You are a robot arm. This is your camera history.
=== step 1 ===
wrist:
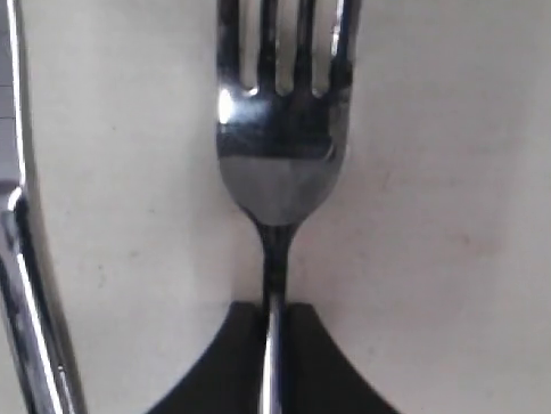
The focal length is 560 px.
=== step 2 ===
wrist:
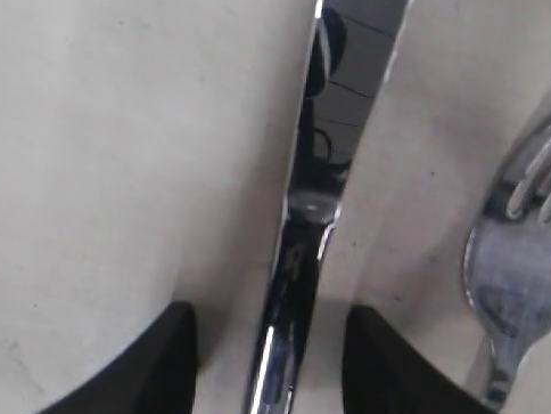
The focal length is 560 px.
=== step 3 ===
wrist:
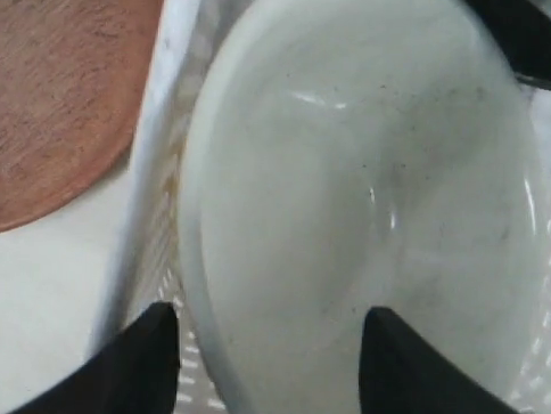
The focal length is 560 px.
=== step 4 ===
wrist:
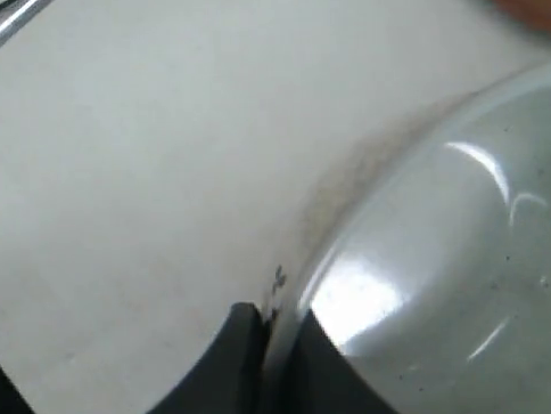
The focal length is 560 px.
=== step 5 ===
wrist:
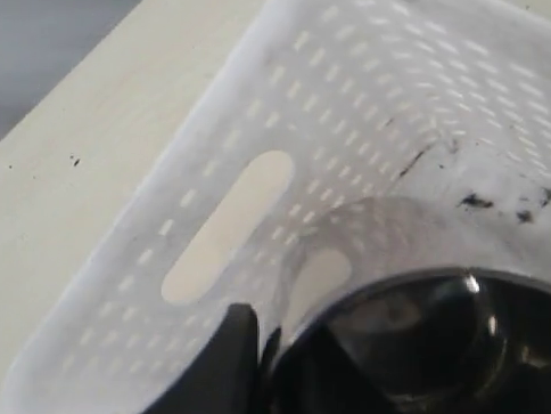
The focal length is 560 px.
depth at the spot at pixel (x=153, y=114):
26.7 centimeters
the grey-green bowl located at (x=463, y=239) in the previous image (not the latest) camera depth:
16.3 centimeters
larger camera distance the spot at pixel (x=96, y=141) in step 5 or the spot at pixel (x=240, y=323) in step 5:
The spot at pixel (x=96, y=141) in step 5
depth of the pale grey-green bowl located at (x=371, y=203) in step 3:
19.7 centimeters
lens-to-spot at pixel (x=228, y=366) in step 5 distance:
8.8 centimeters
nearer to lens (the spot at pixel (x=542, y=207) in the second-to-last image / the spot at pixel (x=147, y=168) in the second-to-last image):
The spot at pixel (x=542, y=207) in the second-to-last image
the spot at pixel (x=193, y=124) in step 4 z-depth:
26.2 centimeters
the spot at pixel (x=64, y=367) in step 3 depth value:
20.6 centimeters
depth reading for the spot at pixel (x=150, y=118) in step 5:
26.8 centimeters
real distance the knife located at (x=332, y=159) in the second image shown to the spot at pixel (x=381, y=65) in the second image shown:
2.0 centimeters
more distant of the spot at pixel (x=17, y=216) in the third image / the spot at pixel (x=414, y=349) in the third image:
The spot at pixel (x=17, y=216) in the third image
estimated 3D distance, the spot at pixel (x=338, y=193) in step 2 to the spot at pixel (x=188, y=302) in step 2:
3.8 centimeters
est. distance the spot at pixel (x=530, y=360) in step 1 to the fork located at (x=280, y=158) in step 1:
7.1 centimeters
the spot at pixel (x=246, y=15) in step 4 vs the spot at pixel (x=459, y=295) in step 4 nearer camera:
The spot at pixel (x=459, y=295) in step 4
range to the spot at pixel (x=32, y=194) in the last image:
31.2 centimeters
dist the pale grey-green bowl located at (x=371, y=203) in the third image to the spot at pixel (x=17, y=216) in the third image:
11.8 centimeters
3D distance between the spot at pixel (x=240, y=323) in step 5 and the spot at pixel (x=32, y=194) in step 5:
24.7 centimeters
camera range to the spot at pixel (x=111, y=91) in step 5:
29.1 centimeters
